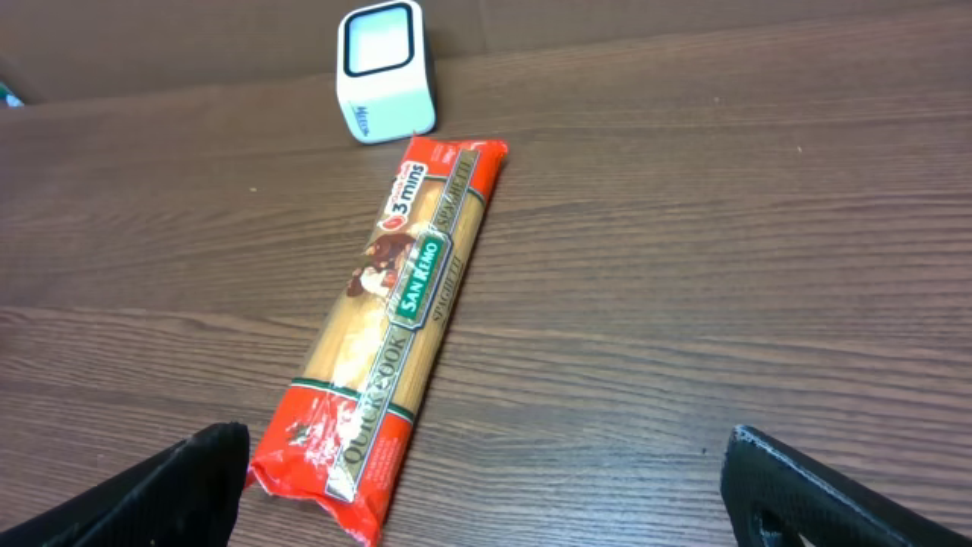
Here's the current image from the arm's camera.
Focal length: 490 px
Lining my fingers up with the long packet at column 328, row 455 takes a sideways move of 0.083 m left.
Looking down the gripper's axis, the fingertips are behind the long packet at column 328, row 455 by 0.126 m.
Looking through the wrist camera, the vertical separation between the gripper's forward line and the long packet at column 328, row 455 is 0.128 m down.
